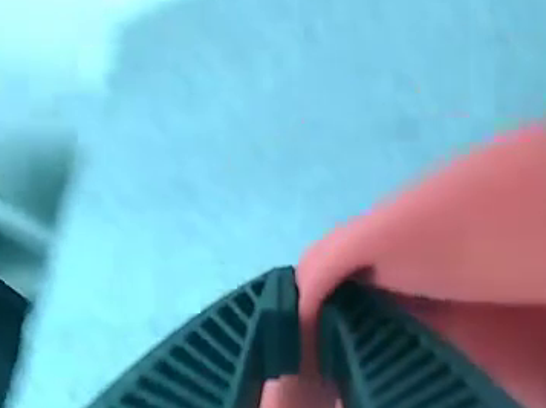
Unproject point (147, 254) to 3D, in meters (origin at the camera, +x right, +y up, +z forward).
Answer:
(-0.093, -0.037, 0.533)

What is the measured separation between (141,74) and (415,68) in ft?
0.966

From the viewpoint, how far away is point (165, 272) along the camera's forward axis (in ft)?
1.679

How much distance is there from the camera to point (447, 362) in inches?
3.93

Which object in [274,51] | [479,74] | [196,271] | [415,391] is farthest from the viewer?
[274,51]

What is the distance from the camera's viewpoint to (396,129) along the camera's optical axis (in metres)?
0.452

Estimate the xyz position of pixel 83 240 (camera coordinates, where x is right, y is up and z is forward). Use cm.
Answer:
(-15.3, -2.9, 58.5)

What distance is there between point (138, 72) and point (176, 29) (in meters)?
0.054

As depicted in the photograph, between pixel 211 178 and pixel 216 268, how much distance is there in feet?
0.266

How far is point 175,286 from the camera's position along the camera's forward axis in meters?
0.500

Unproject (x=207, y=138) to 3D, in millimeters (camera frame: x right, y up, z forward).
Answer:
(-53, 53, 561)

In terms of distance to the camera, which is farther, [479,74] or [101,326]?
[101,326]

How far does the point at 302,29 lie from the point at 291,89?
61mm

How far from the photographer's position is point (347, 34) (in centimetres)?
52.6

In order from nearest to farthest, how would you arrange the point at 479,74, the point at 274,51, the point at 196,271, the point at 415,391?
the point at 415,391
the point at 479,74
the point at 196,271
the point at 274,51

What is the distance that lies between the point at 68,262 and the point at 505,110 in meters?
0.366

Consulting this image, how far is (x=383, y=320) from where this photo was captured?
114 mm

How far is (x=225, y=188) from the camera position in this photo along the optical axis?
1.704 feet

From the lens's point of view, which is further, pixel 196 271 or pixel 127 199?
pixel 127 199

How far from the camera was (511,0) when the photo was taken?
17.70 inches

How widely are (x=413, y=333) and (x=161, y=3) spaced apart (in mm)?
651

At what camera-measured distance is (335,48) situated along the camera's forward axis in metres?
0.526

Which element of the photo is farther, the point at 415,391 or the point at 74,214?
the point at 74,214
